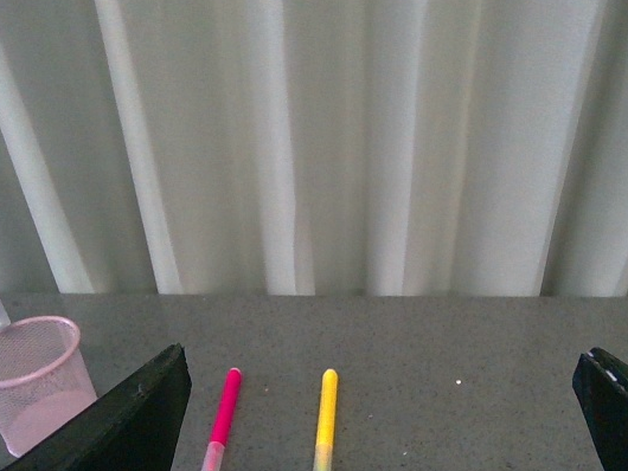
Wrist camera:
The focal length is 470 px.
Input: Estimate the distance from the camera to the point at (623, 117). No need to be exact.
Output: 53 cm
Input: What is the distance between the camera and the point at (404, 161)? No need to be exact.
Output: 56 cm
Input: The point at (427, 228) — depth? No need to be exact.
Output: 62 cm
Input: what is distance of the point at (159, 326) to the camera
No need to be exact.
Output: 60 cm
Input: Tell me which of the point at (120, 160) and the point at (376, 15) is more distant from the lens.
Output: the point at (120, 160)
Input: Depth reading at the point at (312, 127)? No need to be exact.
Output: 56 cm
